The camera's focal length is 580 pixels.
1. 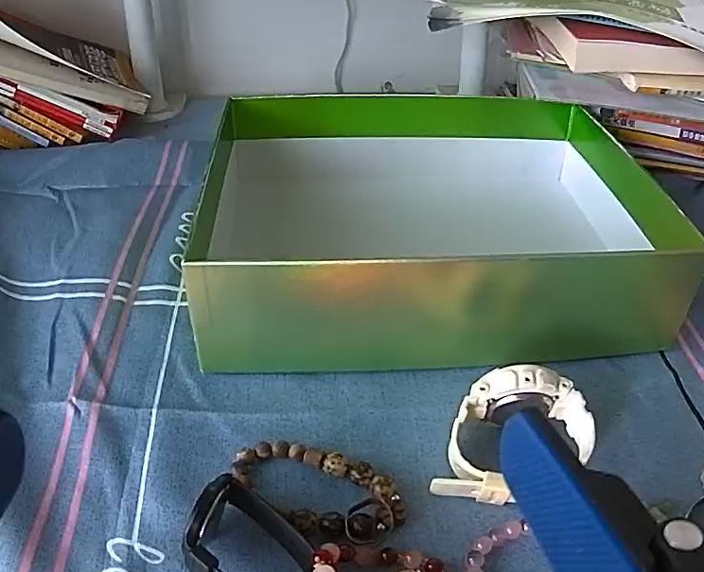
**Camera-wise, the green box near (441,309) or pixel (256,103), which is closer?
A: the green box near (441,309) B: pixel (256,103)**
A: the green box near (441,309)

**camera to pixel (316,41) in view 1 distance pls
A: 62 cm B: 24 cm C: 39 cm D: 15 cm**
A: 62 cm

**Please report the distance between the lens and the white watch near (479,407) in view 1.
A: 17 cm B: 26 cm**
B: 26 cm

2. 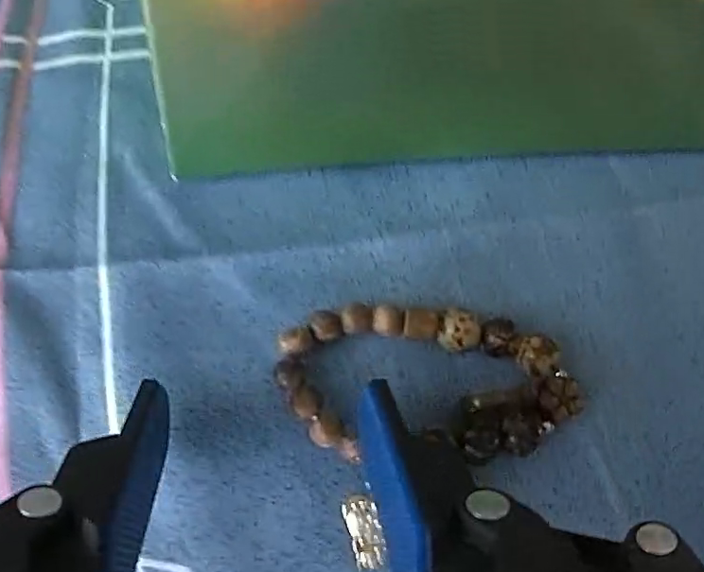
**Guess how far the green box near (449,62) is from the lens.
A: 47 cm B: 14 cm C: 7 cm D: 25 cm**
B: 14 cm

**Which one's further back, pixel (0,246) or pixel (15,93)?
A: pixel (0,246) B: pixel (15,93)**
B: pixel (15,93)

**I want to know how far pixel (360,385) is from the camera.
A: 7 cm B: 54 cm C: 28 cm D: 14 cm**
D: 14 cm

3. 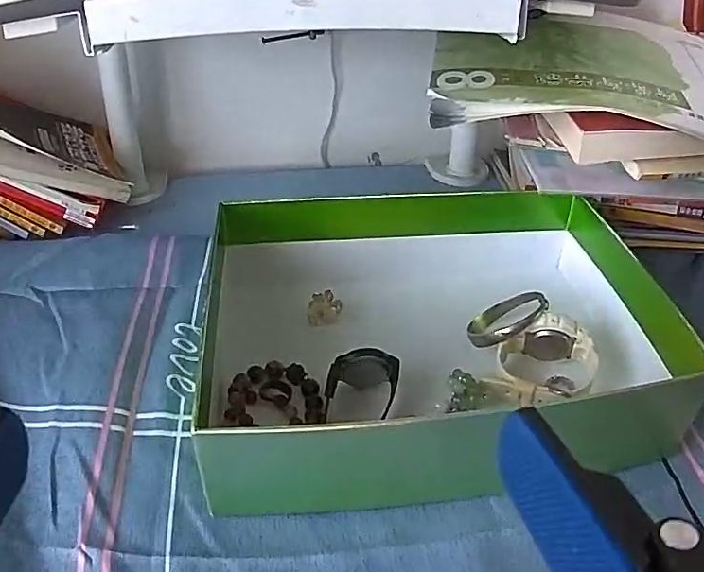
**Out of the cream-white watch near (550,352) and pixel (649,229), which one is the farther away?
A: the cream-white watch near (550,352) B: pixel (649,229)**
B: pixel (649,229)

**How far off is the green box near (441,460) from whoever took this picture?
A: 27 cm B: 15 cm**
A: 27 cm

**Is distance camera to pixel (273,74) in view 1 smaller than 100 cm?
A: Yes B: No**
A: Yes

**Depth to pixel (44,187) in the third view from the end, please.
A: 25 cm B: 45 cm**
B: 45 cm

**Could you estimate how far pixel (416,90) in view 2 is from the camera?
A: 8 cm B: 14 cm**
B: 14 cm

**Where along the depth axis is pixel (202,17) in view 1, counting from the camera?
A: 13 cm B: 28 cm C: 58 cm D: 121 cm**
C: 58 cm

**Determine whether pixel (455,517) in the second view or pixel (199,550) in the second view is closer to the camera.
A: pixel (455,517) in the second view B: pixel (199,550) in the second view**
A: pixel (455,517) in the second view

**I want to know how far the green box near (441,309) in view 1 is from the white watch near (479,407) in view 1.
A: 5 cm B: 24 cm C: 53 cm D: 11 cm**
A: 5 cm

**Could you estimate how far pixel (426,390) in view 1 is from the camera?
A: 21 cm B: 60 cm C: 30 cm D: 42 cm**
C: 30 cm

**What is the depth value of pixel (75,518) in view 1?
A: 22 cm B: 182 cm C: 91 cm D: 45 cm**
A: 22 cm

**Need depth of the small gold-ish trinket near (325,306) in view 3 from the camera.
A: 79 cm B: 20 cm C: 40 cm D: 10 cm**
C: 40 cm

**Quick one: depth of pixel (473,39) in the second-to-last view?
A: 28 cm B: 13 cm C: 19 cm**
B: 13 cm

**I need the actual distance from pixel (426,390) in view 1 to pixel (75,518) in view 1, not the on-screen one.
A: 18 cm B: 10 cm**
A: 18 cm

